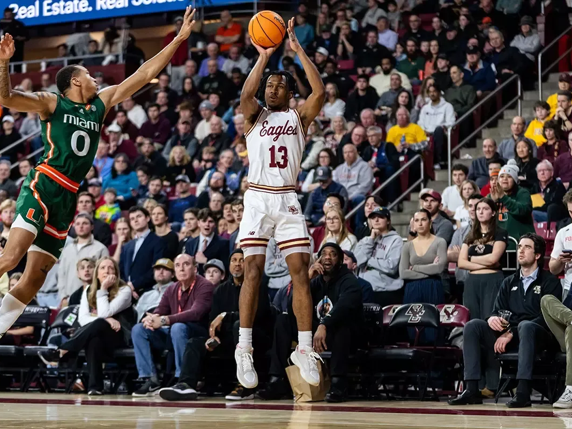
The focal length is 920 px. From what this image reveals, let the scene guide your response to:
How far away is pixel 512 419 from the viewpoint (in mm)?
6863

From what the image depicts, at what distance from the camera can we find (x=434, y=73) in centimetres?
1552

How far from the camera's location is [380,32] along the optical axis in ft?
58.1

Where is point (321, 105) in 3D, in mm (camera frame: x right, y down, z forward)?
(307, -947, 8026)

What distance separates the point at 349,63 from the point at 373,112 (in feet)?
9.88

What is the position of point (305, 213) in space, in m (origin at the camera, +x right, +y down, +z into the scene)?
(0.27, -0.02, 13.04)

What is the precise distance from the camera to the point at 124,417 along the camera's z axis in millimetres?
6961

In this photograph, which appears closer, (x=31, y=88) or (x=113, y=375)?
(x=113, y=375)

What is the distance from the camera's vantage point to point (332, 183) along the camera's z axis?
13114 mm

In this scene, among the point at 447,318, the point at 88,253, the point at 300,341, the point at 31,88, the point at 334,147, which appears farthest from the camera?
the point at 31,88

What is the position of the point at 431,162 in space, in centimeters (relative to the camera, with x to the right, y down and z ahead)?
(224, -80, 1421)

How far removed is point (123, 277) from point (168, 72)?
8.60 m

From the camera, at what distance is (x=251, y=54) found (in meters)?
19.0

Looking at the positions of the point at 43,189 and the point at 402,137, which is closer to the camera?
the point at 43,189

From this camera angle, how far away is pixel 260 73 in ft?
25.2

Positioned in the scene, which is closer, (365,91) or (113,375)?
(113,375)

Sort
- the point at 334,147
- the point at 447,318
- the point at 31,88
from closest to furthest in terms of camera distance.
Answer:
1. the point at 447,318
2. the point at 334,147
3. the point at 31,88

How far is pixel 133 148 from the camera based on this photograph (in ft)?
56.5

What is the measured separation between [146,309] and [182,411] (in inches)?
143

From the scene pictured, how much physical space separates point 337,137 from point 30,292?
27.2 ft

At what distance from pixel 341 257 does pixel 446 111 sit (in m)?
5.55

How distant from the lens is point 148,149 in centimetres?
1619

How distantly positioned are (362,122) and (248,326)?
24.7 ft
